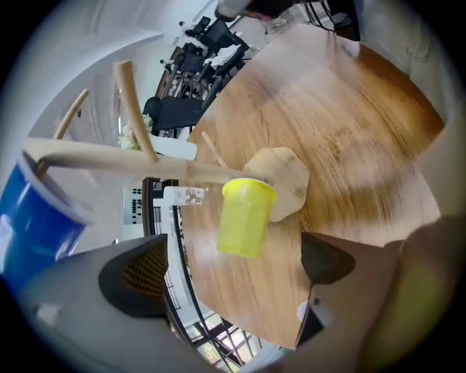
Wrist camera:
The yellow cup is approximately 50 millimeters in width.
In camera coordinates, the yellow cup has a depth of 110 millimeters.
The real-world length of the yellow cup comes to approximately 76 millimeters.
